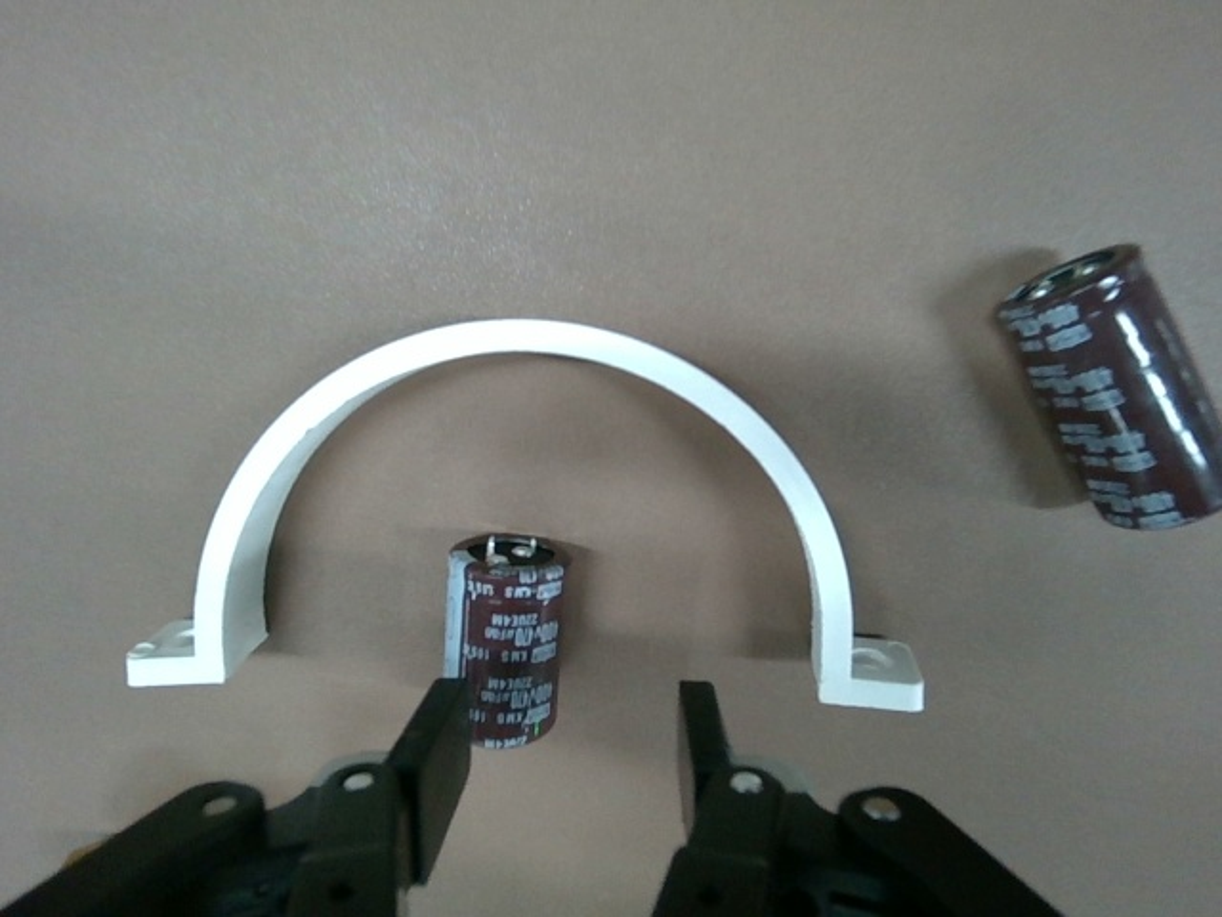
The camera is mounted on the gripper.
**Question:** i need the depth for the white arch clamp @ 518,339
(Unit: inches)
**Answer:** 6.5in.

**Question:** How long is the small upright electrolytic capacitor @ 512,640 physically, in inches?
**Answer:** 2.0in.

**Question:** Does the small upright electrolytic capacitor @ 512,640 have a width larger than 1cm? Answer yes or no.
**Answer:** Yes.

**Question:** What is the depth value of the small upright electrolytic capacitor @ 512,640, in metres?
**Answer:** 0.175m.

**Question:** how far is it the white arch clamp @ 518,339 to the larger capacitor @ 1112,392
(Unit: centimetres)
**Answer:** 13.2cm.

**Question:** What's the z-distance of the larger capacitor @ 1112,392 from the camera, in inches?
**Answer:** 6.4in.

